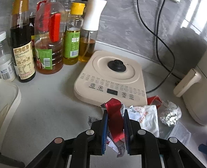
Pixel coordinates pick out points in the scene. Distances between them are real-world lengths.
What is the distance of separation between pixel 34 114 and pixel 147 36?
1.297 feet

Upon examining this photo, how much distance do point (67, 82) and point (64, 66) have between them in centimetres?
6.9

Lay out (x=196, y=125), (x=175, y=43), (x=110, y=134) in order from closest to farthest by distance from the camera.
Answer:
(x=110, y=134), (x=196, y=125), (x=175, y=43)

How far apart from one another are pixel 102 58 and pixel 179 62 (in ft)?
1.037

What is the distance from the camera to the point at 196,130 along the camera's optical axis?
210mm

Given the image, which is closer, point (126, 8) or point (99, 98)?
point (99, 98)

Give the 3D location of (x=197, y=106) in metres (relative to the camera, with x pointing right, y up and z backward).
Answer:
(0.294, -0.069, -0.224)

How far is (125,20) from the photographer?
0.295 metres

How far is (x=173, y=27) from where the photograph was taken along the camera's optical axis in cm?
26.2

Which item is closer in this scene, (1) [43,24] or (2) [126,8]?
(1) [43,24]

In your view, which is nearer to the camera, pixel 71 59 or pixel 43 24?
pixel 43 24

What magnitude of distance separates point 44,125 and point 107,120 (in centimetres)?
13.7

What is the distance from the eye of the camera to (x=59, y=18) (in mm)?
176

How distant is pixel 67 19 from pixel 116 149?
0.959 ft

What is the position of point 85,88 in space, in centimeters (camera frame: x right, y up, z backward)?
(-3.8, -0.8, -21.6)

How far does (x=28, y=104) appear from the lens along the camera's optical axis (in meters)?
0.181

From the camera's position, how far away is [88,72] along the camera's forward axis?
25.6 centimetres

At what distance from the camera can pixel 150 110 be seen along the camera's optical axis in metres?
0.201

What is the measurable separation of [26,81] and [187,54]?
1.824 feet

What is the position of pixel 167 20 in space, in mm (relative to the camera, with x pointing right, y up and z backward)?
(211, 220, -253)

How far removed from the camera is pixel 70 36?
25.0cm

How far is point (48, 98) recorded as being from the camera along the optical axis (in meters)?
0.207

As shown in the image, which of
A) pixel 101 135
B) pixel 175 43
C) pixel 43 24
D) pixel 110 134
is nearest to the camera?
pixel 101 135
